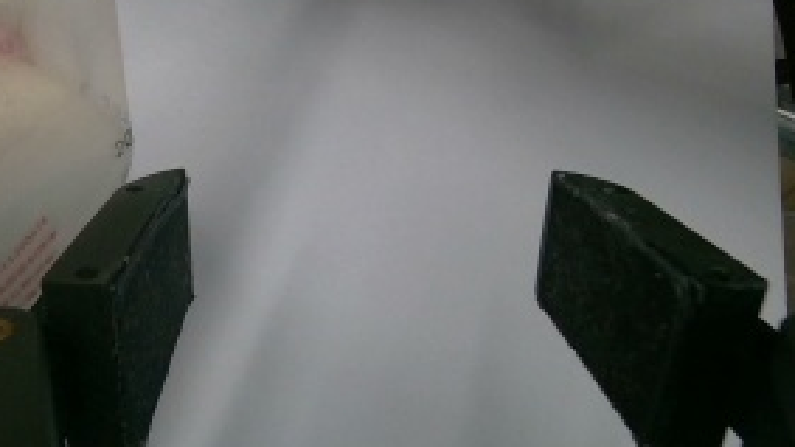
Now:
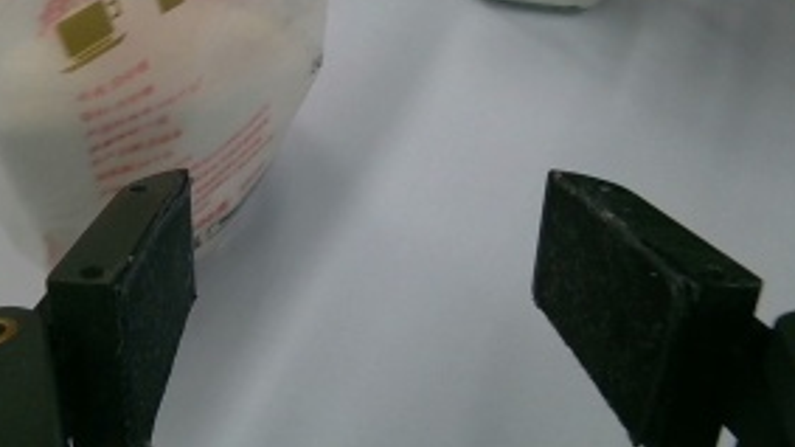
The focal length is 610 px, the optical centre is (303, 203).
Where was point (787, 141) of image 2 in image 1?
[715, 135]
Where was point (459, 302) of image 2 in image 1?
[368, 385]
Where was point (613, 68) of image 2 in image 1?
[525, 71]
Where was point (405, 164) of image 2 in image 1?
[294, 217]
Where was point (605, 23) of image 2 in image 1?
[511, 20]
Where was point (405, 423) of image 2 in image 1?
out of view
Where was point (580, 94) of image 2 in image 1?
[490, 106]
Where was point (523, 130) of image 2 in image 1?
[430, 157]
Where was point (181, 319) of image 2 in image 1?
on the gripper
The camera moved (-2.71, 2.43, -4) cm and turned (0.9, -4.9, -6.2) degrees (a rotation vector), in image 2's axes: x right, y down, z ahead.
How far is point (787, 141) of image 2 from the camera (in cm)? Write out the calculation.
Match in image 1: (715, 135)
Lens distortion: small
Without the rotation = (715, 135) rotated by (-0.9, 4.9, 6.2) degrees = (800, 191)
Parallax in y = 191 − 141 = 50 px
Pixels from centre = 191 − 203 = -12 px
Depth = (focal length × move down − pixels from centre × move ahead) / parallax = (610 × 2.43 − (-12) × (-4)) / 50 = (1482.3 − 48) / 50 = 1434.3 / 50 = 28.7 cm
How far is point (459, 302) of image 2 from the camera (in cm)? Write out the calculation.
Match in image 1: (368, 385)
Lens distortion: small
Without the rotation = (368, 385) rotated by (-0.9, 4.9, 6.2) degrees = (401, 407)
Parallax in y = 407 − 302 = 105 px
Pixels from centre = 407 − 203 = 204 px
Depth = (focal length × move down − pixels from centre × move ahead) / parallax = (610 × 2.43 − 204 × (-4)) / 105 = (1482.3 − (-816)) / 105 = 2298.3 / 105 = 21.9 cm
